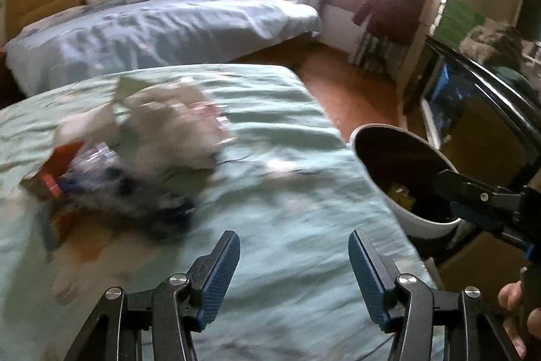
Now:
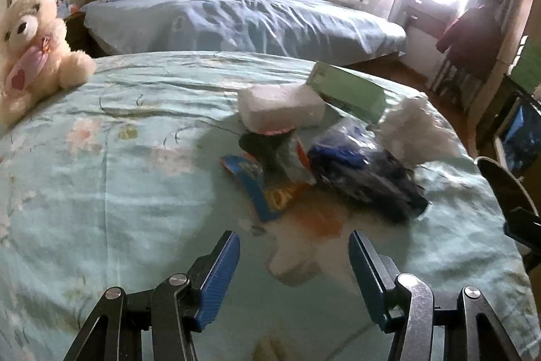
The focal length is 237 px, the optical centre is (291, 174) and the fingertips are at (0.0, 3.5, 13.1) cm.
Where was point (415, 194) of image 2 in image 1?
[155, 208]
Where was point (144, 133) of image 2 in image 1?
[3, 186]
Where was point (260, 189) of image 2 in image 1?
[47, 222]
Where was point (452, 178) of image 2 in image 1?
[281, 165]
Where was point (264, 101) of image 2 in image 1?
[63, 136]
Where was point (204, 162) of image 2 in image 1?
[29, 203]
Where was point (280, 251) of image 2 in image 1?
[58, 276]
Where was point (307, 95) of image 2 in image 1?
[101, 118]
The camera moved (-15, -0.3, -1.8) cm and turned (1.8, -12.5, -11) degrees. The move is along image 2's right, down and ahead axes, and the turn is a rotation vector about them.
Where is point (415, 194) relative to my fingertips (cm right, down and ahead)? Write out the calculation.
In image 1: (155, 208)
Lens distortion: too large to triangulate
Depth: about 16.2 cm
Right of the camera: about 9.3 cm
Down from the camera: about 1.5 cm
From the fingertips = (right, down, depth) - fingertips = (9.3, 1.5, 16.2) - (0.0, 3.5, 13.1) = (9.3, -2.0, 3.1) cm
Would the fingertips close on that exact spot? no
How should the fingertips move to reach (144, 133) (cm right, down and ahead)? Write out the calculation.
In image 1: (3, 186)
Lens distortion: too large to triangulate
Depth: about 19.3 cm
Right of the camera: about -14.1 cm
Down from the camera: about -4.0 cm
From the fingertips = (right, down, depth) - fingertips = (-14.1, -4.0, 19.3) - (0.0, 3.5, 13.1) = (-14.1, -7.5, 6.2) cm
Would the fingertips close on that exact spot? no
